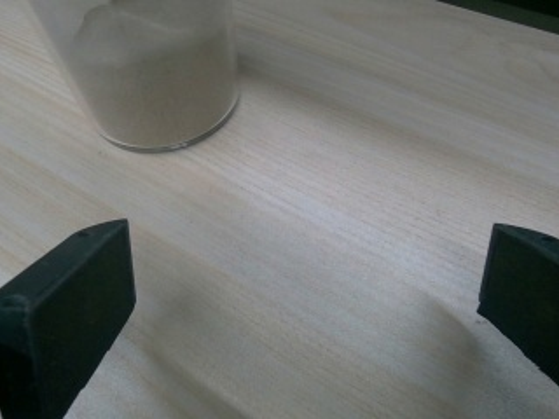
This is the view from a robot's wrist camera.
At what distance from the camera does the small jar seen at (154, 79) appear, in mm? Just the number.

136

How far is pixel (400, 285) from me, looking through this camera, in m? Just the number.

0.132

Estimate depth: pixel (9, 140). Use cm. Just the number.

16.8

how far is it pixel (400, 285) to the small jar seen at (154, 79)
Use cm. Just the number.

11.4

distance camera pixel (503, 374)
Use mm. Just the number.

117

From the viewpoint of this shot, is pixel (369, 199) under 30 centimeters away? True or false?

true

